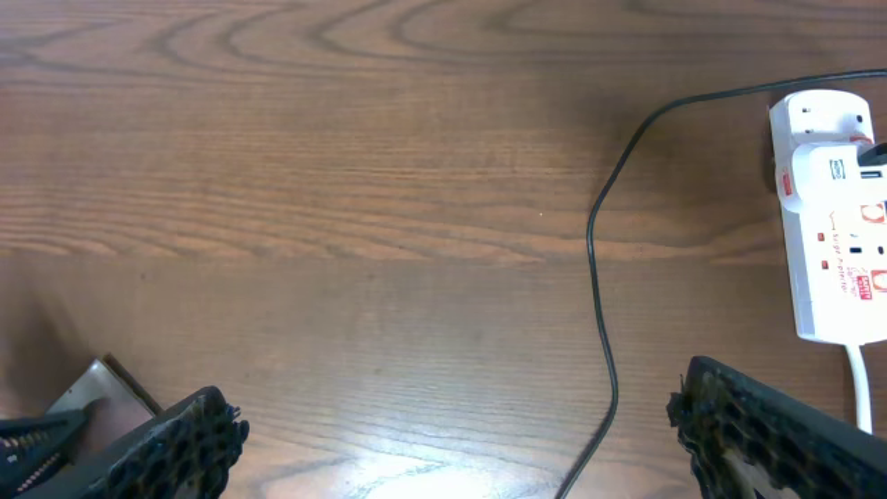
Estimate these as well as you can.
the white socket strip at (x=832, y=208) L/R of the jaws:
right
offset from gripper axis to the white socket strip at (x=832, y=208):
29.4 cm to the right and 4.1 cm down
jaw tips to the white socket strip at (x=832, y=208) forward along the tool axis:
24.7 cm
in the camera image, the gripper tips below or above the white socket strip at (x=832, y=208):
below
